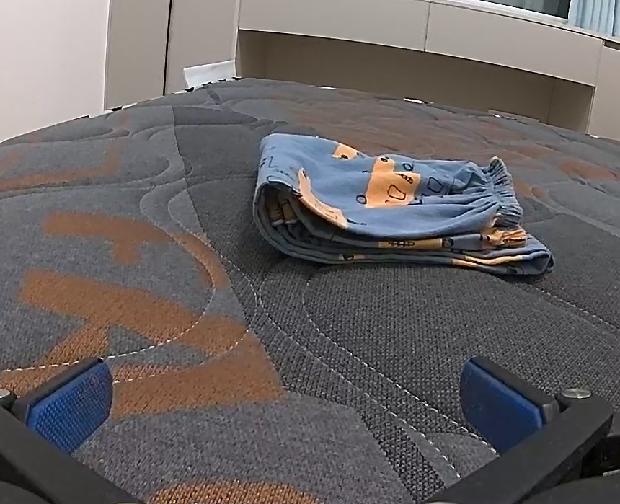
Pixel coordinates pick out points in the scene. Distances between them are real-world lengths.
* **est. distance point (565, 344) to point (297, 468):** 0.182m
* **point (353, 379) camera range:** 0.235m
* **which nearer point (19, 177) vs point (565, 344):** point (565, 344)
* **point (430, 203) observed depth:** 0.380m
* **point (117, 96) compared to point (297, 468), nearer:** point (297, 468)
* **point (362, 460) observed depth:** 0.177m
